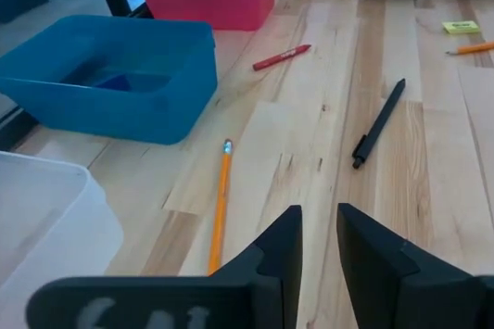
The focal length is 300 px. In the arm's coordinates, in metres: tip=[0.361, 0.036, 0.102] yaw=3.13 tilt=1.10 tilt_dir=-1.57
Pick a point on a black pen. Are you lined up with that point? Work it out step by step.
Black pen: pixel (378, 125)
Going straight down, the gripper lands at: (311, 312)
Error right in the image ≈ 0.073 m
Error up in the image ≈ 0.166 m
Image right, in the arm's axes = (cos(yaw), sin(yaw)) = (cos(3.13), sin(3.13)) = (-1.000, 0.012)
Image up, in the arm's axes = (-sin(yaw), cos(yaw)) = (-0.012, -1.000)
Move = error right · image right + error up · image up = 0.073 · (-1.000, 0.012) + 0.166 · (-0.012, -1.000) = (-0.075, -0.165) m
Target = tip + move = (0.361, 0.036) + (-0.075, -0.165) = (0.286, -0.129) m
Distance to move = √((-0.075)² + (-0.165)²) = 0.181 m
Lined up (within 0.02 m)? 0.181 ≥ 0.02, so no
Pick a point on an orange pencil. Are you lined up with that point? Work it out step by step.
Orange pencil: pixel (220, 203)
Going straight down, the gripper lands at: (311, 312)
Error right in the image ≈ -0.069 m
Error up in the image ≈ 0.081 m
Image right, in the arm's axes = (cos(yaw), sin(yaw)) = (cos(3.13), sin(3.13)) = (-1.000, 0.012)
Image up, in the arm's axes = (-sin(yaw), cos(yaw)) = (-0.012, -1.000)
Move = error right · image right + error up · image up = -0.069 · (-1.000, 0.012) + 0.081 · (-0.012, -1.000) = (0.068, -0.082) m
Target = tip + move = (0.361, 0.036) + (0.068, -0.082) = (0.429, -0.046) m
Distance to move = √(0.068² + (-0.082)²) = 0.107 m
Lined up (within 0.02 m)? 0.107 ≥ 0.02, so no
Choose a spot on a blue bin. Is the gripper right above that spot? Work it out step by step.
Blue bin: pixel (116, 79)
Going straight down, the gripper lands at: (311, 312)
Error right in the image ≈ -0.209 m
Error up in the image ≈ 0.241 m
Image right, in the arm's axes = (cos(yaw), sin(yaw)) = (cos(3.13), sin(3.13)) = (-1.000, 0.012)
Image up, in the arm's axes = (-sin(yaw), cos(yaw)) = (-0.012, -1.000)
Move = error right · image right + error up · image up = -0.209 · (-1.000, 0.012) + 0.241 · (-0.012, -1.000) = (0.206, -0.244) m
Target = tip + move = (0.361, 0.036) + (0.206, -0.244) = (0.567, -0.208) m
Distance to move = √(0.206² + (-0.244)²) = 0.319 m
Lined up (within 0.02 m)? 0.319 ≥ 0.02, so no
